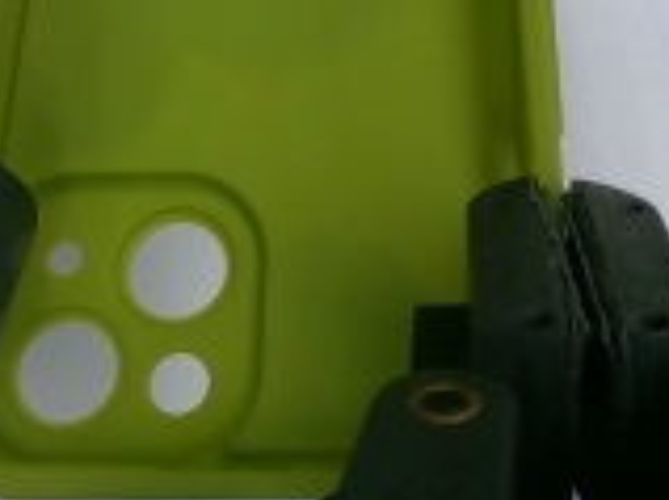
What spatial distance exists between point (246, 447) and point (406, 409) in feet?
0.103

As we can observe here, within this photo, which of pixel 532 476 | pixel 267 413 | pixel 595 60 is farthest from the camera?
pixel 595 60

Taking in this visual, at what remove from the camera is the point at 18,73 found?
0.108 metres

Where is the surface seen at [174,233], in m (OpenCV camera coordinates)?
(-0.017, -0.002, 0.103)

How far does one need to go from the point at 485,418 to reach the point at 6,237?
0.067 meters

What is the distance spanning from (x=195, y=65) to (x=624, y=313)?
5.7cm

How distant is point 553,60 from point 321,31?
27 millimetres

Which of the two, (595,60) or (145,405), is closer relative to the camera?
(145,405)

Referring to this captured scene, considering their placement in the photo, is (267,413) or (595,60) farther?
(595,60)

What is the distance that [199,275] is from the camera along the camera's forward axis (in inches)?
4.01

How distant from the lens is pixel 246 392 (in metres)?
0.097

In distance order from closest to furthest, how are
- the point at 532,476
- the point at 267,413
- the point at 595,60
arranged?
the point at 532,476 → the point at 267,413 → the point at 595,60

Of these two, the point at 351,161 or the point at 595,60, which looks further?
the point at 595,60

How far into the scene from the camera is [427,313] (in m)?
0.084

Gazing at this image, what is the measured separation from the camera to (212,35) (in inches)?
4.20

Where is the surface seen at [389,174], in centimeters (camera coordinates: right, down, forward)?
(0.6, -0.8, 10.0)

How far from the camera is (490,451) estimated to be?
0.063 metres

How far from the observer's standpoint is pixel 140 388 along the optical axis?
0.099m

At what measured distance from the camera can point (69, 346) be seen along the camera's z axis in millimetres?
102

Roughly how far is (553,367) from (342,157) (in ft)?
0.127

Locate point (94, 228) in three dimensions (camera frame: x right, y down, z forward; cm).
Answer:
(-2.5, -0.2, 10.3)

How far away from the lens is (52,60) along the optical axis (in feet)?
0.353
